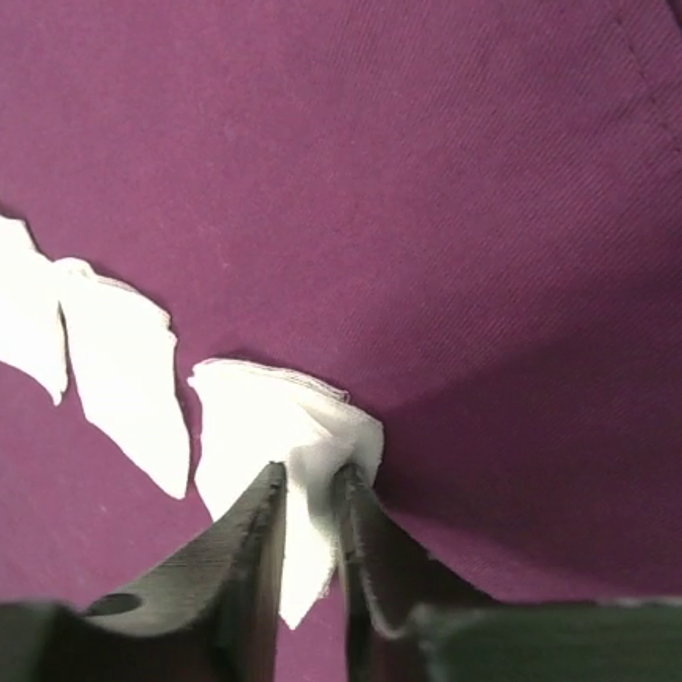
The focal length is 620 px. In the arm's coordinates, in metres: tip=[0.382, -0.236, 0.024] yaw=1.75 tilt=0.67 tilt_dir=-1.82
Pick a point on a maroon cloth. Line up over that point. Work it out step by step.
Maroon cloth: pixel (493, 207)
Going straight down, the gripper lands at: (314, 471)
Offset right in the image ≈ 0.034 m
Offset up in the image ≈ 0.070 m
Image right, in the arm's axes = (cos(yaw), sin(yaw)) = (cos(1.75), sin(1.75)) = (-0.178, 0.984)
Image up, in the arm's axes = (-sin(yaw), cos(yaw)) = (-0.984, -0.178)
Move = offset right × image right + offset up × image up = 0.034 × (-0.178, 0.984) + 0.070 × (-0.984, -0.178) = (-0.075, 0.021) m
New position = tip + move = (0.382, -0.236) + (-0.075, 0.021) = (0.307, -0.215) m
Length of the move = √((-0.075)² + 0.021²) = 0.078 m
Lined up already (within 0.02 m)? 0.078 ≥ 0.02, so no
